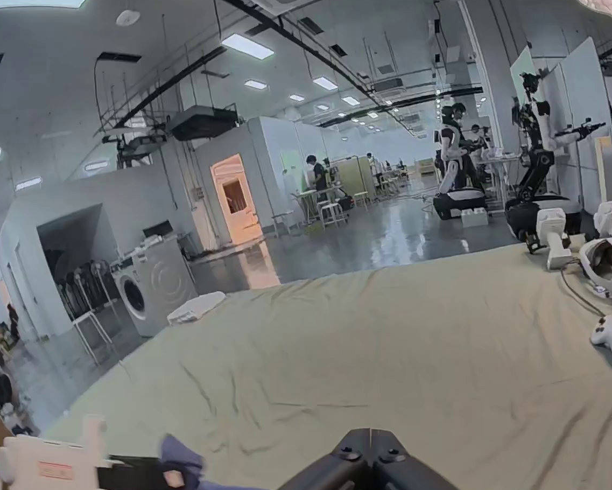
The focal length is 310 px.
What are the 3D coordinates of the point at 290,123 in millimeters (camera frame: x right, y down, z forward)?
(-487, -3145, 7682)

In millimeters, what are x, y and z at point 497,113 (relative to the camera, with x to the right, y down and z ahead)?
(3379, -2642, 4683)

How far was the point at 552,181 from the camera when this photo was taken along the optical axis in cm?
330.4

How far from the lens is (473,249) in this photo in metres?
2.570

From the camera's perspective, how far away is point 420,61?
21.433 ft

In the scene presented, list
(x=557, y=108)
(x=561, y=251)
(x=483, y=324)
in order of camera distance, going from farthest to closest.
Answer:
(x=557, y=108) → (x=561, y=251) → (x=483, y=324)

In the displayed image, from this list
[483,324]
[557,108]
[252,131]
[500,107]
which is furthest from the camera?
[252,131]

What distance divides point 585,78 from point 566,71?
1.732 feet

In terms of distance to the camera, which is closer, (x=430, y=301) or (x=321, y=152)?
(x=430, y=301)

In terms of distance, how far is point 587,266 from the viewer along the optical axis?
1.925ft

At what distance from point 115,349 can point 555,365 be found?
3.850 metres

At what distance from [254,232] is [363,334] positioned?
23.951 feet

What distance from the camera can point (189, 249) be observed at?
7889 mm

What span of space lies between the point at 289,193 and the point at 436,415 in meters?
7.217

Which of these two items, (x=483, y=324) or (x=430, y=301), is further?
(x=430, y=301)

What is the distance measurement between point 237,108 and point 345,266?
19.941 feet

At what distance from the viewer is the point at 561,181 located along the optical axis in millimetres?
3067

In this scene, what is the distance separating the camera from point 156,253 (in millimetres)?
2739

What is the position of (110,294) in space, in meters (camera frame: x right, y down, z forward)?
(-4.685, 0.920, 6.358)

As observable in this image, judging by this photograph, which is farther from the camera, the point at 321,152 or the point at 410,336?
the point at 321,152

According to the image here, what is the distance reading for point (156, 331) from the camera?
8.998ft

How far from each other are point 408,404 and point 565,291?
0.553 m

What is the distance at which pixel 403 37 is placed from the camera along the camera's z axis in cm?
638.1
